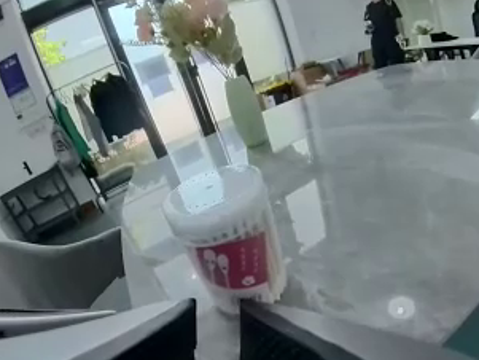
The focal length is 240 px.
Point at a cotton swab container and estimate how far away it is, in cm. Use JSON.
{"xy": [220, 211], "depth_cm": 11.4}
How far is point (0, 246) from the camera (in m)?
0.341
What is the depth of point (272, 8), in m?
3.208
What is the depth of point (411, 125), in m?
0.278
